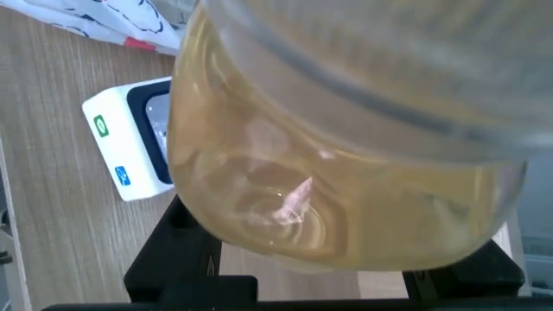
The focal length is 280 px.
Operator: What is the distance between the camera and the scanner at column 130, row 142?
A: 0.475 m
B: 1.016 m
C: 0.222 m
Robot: C
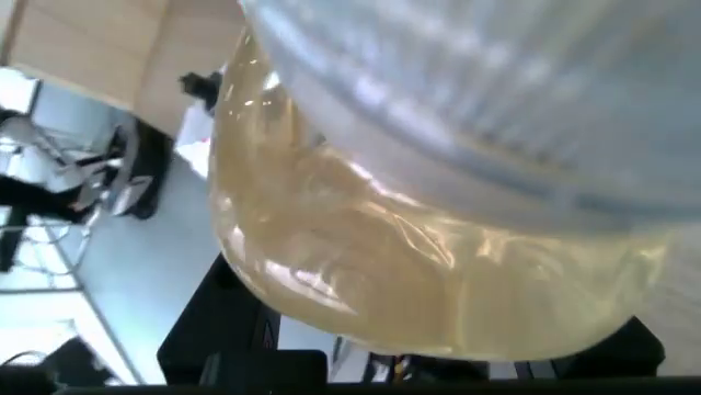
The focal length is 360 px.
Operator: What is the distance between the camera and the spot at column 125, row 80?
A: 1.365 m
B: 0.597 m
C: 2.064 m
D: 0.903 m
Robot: D
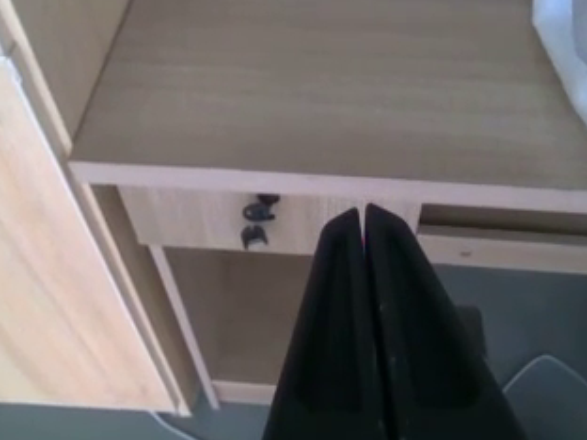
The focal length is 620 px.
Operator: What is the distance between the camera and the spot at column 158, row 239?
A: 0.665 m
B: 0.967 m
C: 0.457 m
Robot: A
